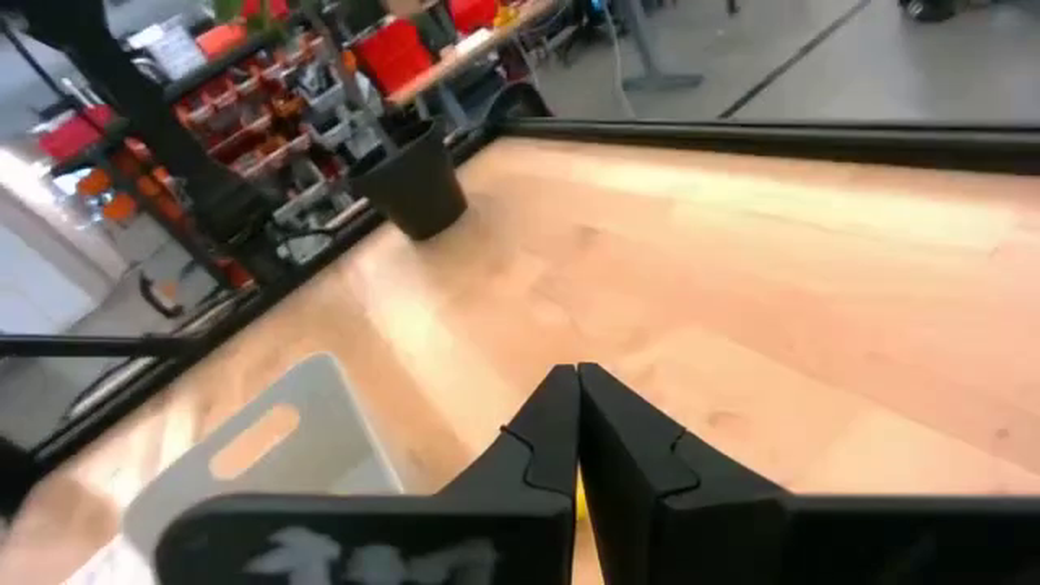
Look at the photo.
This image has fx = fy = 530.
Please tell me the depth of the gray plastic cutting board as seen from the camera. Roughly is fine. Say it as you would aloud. thirty-three centimetres
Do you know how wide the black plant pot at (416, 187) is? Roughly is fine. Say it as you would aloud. ten centimetres
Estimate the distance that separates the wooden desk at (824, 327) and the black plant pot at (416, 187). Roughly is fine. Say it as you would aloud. forty-one centimetres
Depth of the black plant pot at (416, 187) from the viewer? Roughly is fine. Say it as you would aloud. fifty-four centimetres
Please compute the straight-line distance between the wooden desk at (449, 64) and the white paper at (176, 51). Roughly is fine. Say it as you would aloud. one hundred eight centimetres
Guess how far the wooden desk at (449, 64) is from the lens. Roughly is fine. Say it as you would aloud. two hundred thirty-seven centimetres
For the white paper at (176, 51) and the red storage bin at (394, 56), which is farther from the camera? the red storage bin
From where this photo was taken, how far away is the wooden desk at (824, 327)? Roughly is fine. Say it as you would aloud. twenty-five centimetres
